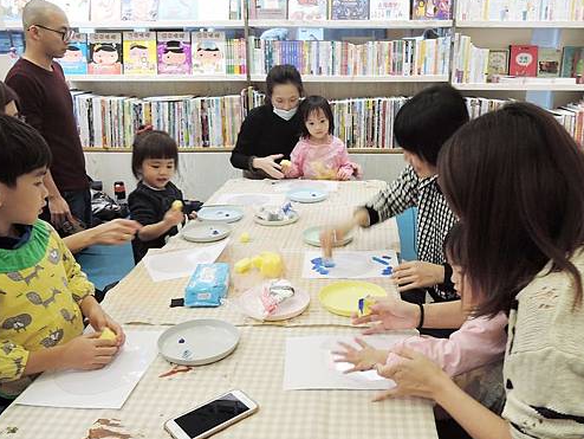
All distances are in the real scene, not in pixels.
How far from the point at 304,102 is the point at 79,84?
200 centimetres

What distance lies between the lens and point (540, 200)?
781 mm

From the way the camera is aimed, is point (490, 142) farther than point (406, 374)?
No

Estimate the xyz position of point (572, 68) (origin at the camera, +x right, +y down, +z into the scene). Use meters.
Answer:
(1.92, -1.03, 3.57)

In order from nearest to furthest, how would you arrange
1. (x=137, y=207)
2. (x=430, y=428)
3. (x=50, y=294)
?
1. (x=430, y=428)
2. (x=50, y=294)
3. (x=137, y=207)

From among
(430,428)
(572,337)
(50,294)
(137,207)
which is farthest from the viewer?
(137,207)

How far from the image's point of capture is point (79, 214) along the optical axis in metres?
2.83

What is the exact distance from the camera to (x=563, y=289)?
75 centimetres

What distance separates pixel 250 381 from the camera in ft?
3.51

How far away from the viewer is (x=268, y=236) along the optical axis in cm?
190

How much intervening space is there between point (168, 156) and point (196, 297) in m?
1.01

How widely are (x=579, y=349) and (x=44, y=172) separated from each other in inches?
44.3

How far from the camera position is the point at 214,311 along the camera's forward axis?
1359 millimetres

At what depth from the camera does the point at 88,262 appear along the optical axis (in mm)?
3351

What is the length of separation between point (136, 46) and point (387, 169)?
192cm

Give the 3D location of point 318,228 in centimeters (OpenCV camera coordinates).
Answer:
(10, 3, 190)

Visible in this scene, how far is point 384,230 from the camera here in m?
1.95

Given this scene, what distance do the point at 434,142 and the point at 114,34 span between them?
9.54 ft

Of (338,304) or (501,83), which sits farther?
(501,83)

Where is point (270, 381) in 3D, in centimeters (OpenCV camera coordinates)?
(-4, 32, 107)

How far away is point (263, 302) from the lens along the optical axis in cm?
136

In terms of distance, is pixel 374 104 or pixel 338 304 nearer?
pixel 338 304

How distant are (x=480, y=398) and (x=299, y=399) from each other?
1.18ft
